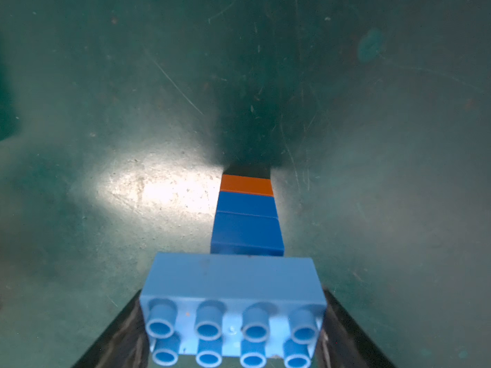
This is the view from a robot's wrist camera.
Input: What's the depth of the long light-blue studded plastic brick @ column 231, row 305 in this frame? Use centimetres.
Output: 8.0
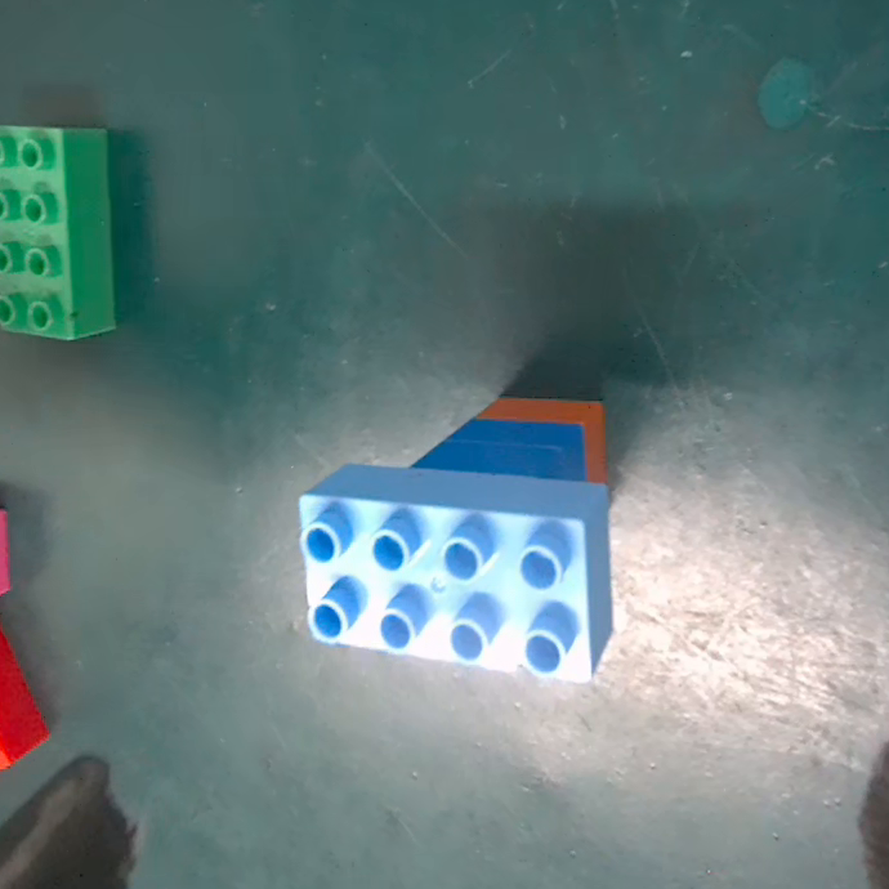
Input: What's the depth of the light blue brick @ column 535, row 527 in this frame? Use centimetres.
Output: 17.0
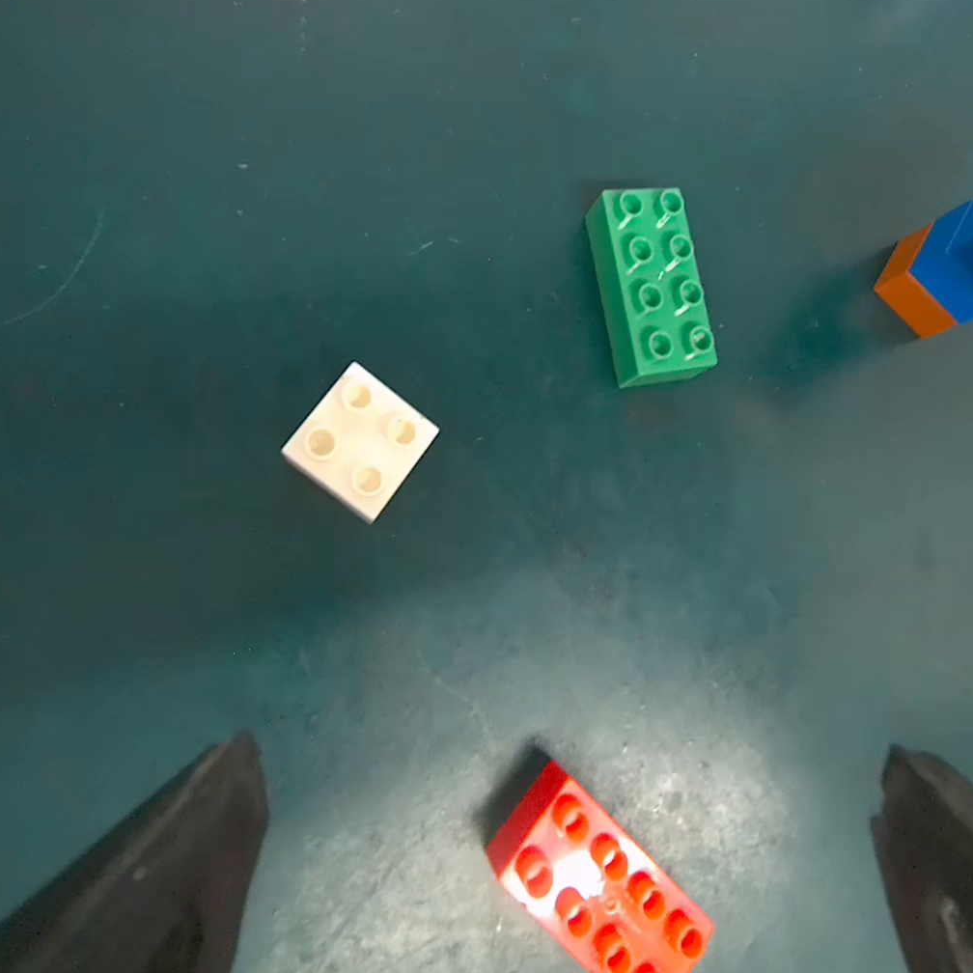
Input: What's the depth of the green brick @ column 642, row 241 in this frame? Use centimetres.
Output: 22.4
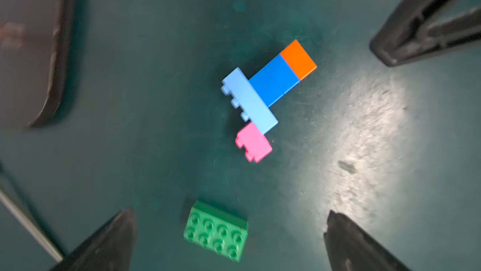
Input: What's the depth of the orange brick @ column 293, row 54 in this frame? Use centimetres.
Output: 17.8
